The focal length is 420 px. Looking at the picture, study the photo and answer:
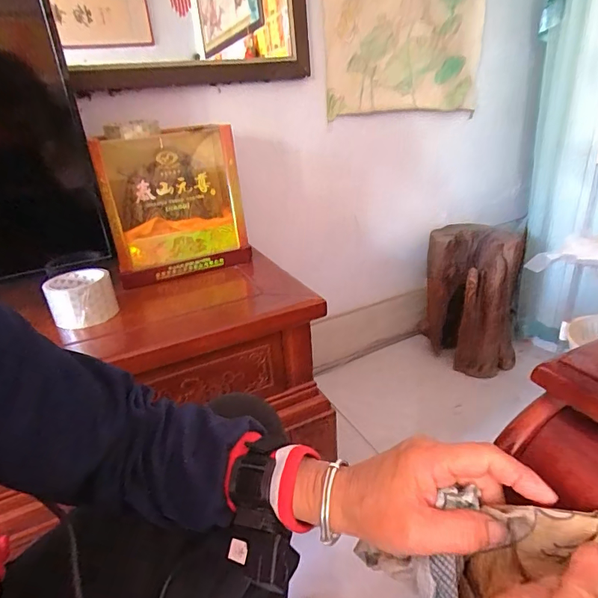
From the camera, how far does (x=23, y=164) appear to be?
45.14 inches

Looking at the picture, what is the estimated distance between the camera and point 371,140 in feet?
3.777

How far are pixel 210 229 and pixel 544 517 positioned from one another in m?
0.671

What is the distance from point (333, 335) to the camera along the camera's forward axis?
4.330 feet

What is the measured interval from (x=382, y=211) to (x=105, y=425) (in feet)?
3.599

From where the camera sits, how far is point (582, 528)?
23.5 cm

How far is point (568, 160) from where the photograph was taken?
3.764ft

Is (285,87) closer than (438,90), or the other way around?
(285,87)

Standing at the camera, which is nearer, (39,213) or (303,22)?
(303,22)

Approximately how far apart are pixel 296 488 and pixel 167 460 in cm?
10.8

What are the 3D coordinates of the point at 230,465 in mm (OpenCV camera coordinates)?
(-53, 129, 322)

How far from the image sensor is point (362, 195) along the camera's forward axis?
123.0cm

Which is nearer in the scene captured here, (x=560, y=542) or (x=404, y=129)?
(x=560, y=542)

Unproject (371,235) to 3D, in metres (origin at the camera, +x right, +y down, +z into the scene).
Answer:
(0.226, -0.196, 1.289)

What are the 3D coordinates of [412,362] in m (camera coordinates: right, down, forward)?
(0.357, 0.200, 1.303)

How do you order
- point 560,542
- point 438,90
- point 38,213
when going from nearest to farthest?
point 560,542 → point 438,90 → point 38,213

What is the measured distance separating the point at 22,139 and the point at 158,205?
672mm

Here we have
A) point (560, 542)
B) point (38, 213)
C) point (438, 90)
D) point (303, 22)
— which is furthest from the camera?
point (38, 213)

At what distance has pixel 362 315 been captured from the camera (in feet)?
4.383

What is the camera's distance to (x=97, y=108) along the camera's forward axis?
0.885m

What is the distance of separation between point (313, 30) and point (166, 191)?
648 millimetres

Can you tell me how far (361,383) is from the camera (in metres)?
1.282

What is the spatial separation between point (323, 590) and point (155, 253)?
2.136 ft
